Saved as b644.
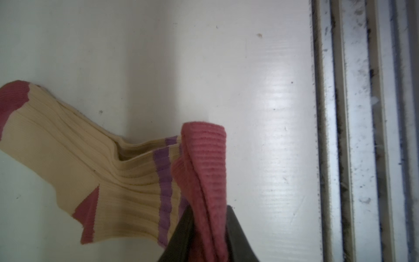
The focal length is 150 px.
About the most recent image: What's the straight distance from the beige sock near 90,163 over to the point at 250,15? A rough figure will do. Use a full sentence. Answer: A string stretched from the beige sock near 90,163 to the point at 250,15 would measure 0.22 meters.
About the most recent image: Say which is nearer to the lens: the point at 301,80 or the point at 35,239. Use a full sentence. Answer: Depth-wise, of the point at 301,80 and the point at 35,239, the nearer is the point at 301,80.
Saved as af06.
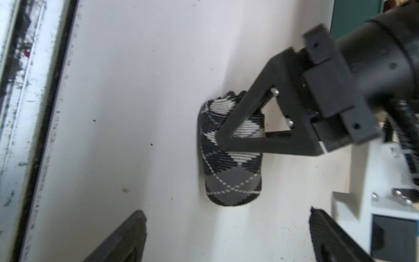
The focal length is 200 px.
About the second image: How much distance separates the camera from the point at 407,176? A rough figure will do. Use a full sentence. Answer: The point at 407,176 has a depth from the camera of 0.12 meters.
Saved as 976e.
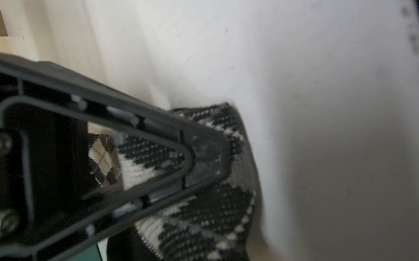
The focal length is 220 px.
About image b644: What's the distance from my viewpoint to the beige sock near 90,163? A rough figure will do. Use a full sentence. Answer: Along the camera's viewing axis, the beige sock near 90,163 is 0.15 meters out.
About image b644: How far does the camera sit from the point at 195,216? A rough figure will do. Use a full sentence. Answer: Measured from the camera, the point at 195,216 is 0.08 meters away.
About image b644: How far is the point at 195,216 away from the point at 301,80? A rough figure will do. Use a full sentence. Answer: Taking depth into account, the point at 195,216 and the point at 301,80 are 0.14 meters apart.
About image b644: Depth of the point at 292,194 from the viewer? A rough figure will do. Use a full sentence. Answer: The point at 292,194 lies at roughly 0.14 meters from the camera.
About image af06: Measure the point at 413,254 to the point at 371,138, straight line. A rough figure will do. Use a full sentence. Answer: The vector from the point at 413,254 to the point at 371,138 has a length of 0.08 meters.
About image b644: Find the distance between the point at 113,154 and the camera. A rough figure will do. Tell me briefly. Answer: The scene depth at the point at 113,154 is 0.15 meters.
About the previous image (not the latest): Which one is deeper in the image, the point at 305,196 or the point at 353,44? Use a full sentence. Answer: Between the point at 353,44 and the point at 305,196, the object deeper in the scene is the point at 305,196.
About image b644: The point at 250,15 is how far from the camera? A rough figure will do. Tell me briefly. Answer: The depth of the point at 250,15 is 0.15 meters.
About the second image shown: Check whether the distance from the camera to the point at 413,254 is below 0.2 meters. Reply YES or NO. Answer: YES
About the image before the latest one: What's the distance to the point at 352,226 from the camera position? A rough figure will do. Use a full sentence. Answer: Seen from the camera, the point at 352,226 lies at a depth of 0.13 meters.
